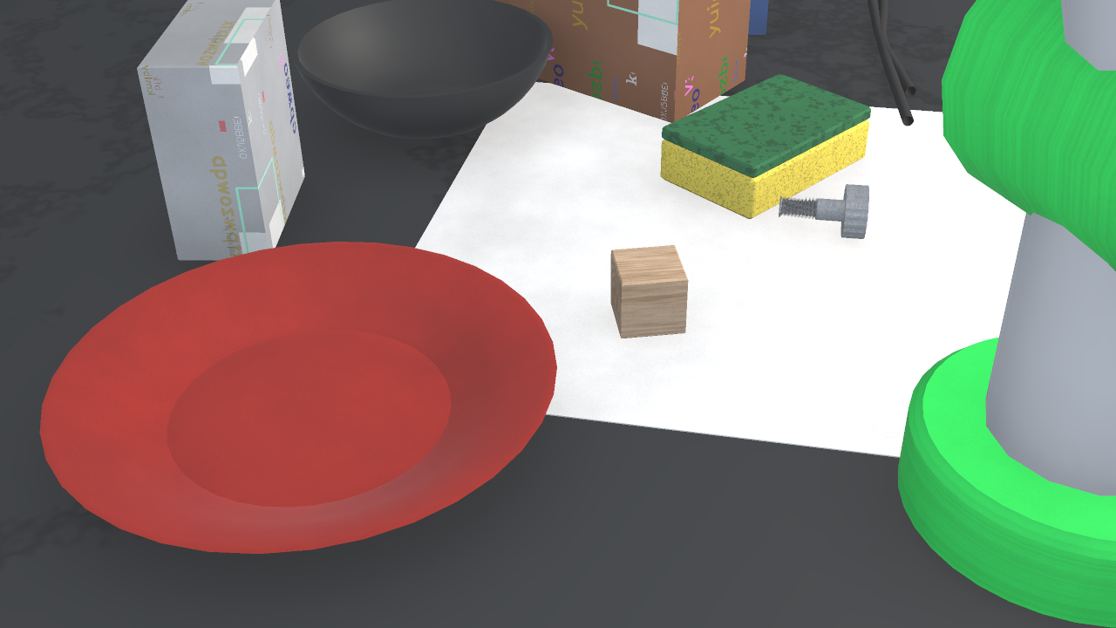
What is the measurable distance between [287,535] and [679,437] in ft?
0.48

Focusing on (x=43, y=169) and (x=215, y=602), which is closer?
(x=215, y=602)

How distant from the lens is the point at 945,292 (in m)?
0.54

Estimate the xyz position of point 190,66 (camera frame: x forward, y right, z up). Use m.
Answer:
(0.523, -0.149, 0.100)

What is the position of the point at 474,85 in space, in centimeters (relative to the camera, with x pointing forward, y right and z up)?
(71.4, -4.6, 12.6)

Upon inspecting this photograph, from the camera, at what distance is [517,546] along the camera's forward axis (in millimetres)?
425

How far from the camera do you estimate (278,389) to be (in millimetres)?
490

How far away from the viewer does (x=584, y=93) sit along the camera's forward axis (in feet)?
2.33

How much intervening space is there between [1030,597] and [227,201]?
358mm

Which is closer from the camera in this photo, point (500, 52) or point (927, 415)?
point (927, 415)

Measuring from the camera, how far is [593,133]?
67.3cm

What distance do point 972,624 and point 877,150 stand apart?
316mm

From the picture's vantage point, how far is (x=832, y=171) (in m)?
0.63

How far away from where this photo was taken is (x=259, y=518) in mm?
424

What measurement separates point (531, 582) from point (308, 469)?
0.09 metres

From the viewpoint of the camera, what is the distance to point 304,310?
0.53 m

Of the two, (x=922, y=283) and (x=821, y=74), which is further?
(x=821, y=74)
